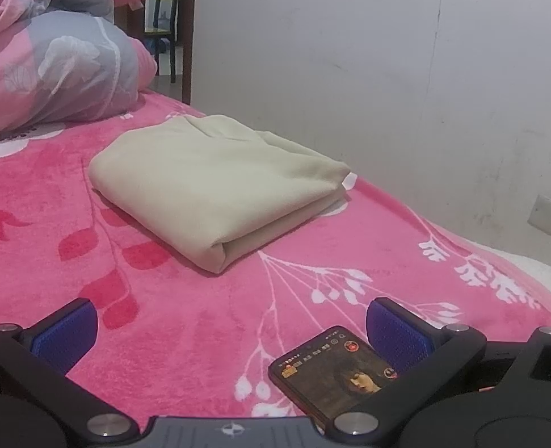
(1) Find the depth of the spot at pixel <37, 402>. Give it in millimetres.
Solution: I'd estimate 60 mm.
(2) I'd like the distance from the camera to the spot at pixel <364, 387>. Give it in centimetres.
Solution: Close to 28.0 cm.
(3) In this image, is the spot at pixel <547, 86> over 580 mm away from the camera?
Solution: Yep.
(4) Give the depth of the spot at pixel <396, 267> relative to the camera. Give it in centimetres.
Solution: Around 42.2 cm.
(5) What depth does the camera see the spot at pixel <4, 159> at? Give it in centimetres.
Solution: About 53.5 cm.
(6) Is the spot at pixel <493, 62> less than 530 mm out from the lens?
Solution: Nope.
